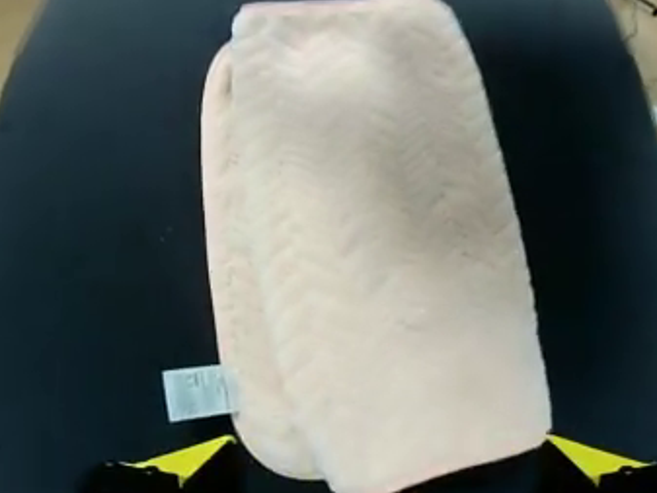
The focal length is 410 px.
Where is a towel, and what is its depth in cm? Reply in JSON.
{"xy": [373, 301], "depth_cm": 23.7}
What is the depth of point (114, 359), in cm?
22.6
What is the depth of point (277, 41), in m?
0.244
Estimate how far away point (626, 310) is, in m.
0.315
